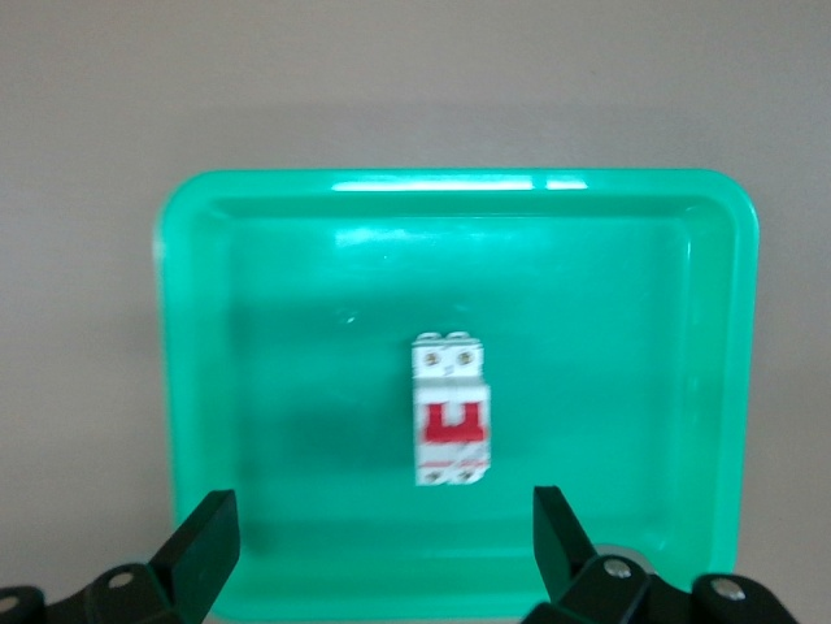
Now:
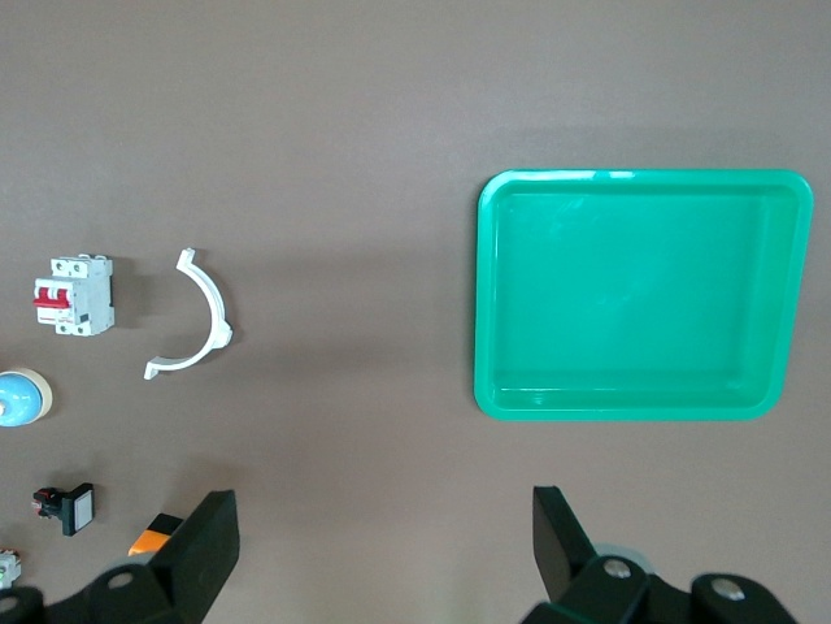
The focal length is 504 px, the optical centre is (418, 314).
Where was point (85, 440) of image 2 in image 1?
out of view
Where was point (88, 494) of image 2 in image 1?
out of view
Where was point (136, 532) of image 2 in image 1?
out of view
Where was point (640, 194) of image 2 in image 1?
[468, 216]
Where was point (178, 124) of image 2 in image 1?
out of view
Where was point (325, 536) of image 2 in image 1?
out of view
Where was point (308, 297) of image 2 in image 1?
out of view
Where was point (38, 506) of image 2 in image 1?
out of view
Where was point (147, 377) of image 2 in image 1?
out of view
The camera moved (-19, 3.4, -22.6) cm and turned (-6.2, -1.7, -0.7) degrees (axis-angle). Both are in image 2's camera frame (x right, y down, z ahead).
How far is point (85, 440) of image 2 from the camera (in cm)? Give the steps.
In image 1: out of view, so can't triangulate
Depth ≈ 58.4 cm
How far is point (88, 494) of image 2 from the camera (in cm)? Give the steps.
In image 1: out of view, so can't triangulate
Depth ≈ 58.8 cm
